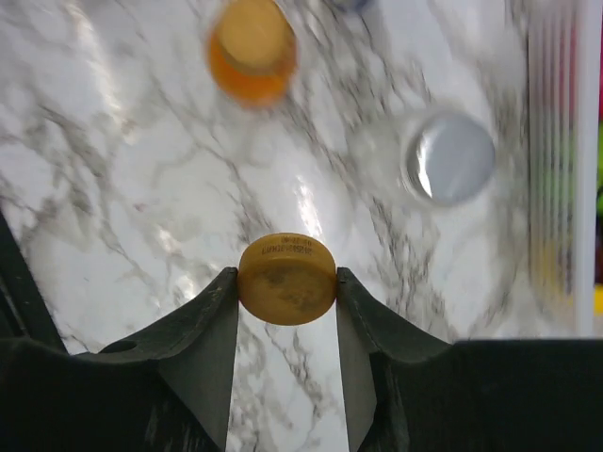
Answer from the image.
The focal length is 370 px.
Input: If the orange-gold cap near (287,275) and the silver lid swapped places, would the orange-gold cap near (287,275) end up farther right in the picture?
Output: yes
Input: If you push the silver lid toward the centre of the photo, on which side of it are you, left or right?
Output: right
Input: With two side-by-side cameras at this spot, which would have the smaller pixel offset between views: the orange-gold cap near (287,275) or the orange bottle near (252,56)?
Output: the orange bottle
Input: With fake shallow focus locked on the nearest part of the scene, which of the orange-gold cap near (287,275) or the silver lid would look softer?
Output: the silver lid
